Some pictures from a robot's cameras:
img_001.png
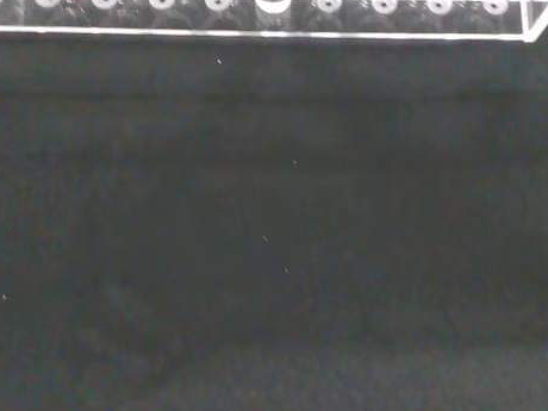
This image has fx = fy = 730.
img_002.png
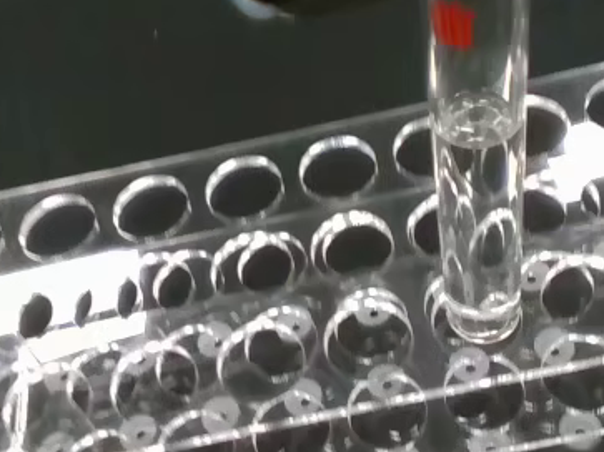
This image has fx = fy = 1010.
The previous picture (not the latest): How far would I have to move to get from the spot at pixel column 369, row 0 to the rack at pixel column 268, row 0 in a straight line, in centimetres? 4.4 cm
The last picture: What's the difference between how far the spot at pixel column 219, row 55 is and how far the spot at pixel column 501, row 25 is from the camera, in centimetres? 23.1 cm
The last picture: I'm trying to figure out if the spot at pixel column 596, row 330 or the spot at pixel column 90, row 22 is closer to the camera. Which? the spot at pixel column 596, row 330
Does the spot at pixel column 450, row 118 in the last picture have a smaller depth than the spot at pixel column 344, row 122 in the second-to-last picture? yes
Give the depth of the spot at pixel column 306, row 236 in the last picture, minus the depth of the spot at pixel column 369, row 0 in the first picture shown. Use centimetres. -4.4 cm
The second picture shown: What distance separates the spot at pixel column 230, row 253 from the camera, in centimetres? 27.4 cm
